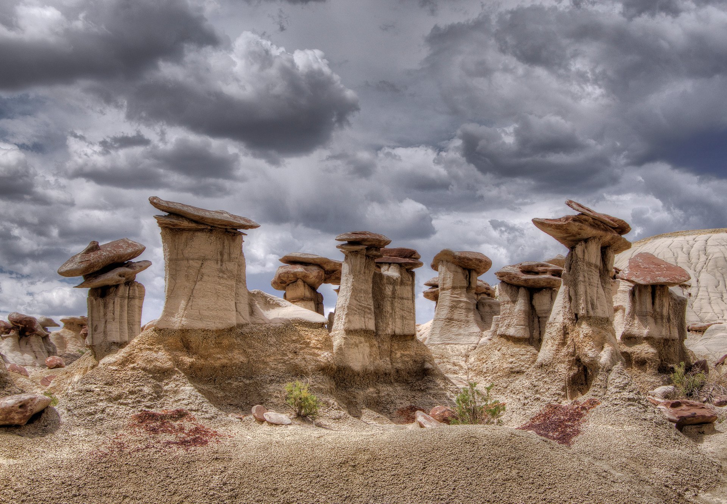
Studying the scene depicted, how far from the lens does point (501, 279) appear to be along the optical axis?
17.0m

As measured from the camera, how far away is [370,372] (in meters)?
14.2

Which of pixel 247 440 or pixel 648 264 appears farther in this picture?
pixel 648 264

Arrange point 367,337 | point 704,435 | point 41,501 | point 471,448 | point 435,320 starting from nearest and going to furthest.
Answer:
1. point 41,501
2. point 471,448
3. point 704,435
4. point 367,337
5. point 435,320

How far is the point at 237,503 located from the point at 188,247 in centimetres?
550

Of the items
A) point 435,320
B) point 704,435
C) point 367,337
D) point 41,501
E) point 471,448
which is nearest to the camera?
point 41,501

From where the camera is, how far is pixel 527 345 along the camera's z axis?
52.8 feet

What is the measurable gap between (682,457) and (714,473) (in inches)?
21.1

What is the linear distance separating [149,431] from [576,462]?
6.21 metres

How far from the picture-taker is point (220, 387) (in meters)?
11.5

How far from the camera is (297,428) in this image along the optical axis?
34.2 ft

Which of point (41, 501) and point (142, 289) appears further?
point (142, 289)

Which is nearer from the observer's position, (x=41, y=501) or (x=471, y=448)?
(x=41, y=501)

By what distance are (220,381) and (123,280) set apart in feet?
17.4

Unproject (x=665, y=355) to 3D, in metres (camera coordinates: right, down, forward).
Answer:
(7.96, 2.72, 16.81)

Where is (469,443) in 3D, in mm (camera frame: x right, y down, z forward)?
(1472, 2655, 8852)

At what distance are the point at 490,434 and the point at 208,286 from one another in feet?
19.0

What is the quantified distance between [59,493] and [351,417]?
5.77 m

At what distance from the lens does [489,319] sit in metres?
19.9

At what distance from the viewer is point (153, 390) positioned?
10.6 metres

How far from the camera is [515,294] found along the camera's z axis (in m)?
17.1

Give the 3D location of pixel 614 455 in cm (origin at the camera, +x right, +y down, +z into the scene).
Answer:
(404, 327, 1027)

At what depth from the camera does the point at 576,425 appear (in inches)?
465
